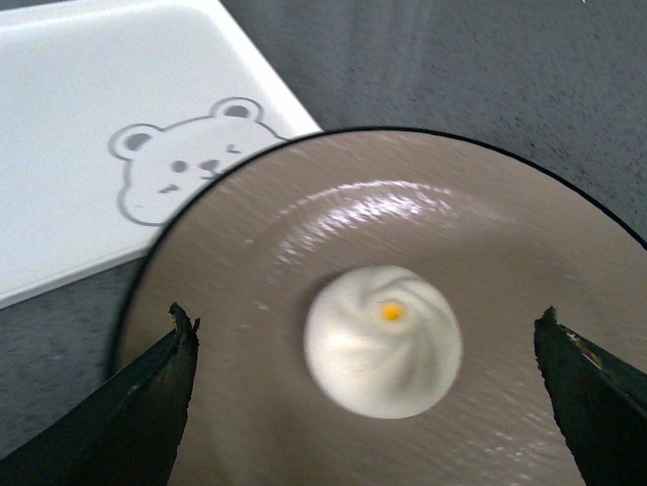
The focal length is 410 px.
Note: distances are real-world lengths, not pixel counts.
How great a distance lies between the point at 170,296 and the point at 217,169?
12.4cm

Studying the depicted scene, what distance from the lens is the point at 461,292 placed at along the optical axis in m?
0.189

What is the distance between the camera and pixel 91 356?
0.188 meters

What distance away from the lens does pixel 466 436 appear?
0.501ft

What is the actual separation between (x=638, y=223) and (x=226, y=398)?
10.28 inches

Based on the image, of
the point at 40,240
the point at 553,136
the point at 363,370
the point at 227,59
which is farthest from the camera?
the point at 227,59

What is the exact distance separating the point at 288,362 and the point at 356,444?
0.040 metres

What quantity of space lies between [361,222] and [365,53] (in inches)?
8.27

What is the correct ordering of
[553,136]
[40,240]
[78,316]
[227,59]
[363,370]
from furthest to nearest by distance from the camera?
1. [227,59]
2. [553,136]
3. [40,240]
4. [78,316]
5. [363,370]

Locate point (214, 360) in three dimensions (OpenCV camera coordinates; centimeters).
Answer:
(-4.1, 4.4, 15.3)

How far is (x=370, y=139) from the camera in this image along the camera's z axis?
0.672ft

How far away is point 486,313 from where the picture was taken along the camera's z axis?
0.601ft

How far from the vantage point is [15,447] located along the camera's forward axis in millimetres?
164

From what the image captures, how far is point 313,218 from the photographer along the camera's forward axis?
0.194m

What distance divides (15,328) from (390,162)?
19.8 cm

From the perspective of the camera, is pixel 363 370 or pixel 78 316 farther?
pixel 78 316

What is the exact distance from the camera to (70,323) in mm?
196

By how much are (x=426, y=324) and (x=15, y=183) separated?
254mm

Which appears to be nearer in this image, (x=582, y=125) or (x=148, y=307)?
(x=148, y=307)

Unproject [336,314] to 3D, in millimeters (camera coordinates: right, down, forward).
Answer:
(5, 25, 144)

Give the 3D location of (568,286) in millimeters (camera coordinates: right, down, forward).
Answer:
(110, 20, 180)

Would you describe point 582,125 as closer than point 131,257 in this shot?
No

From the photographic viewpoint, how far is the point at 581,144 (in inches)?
11.47
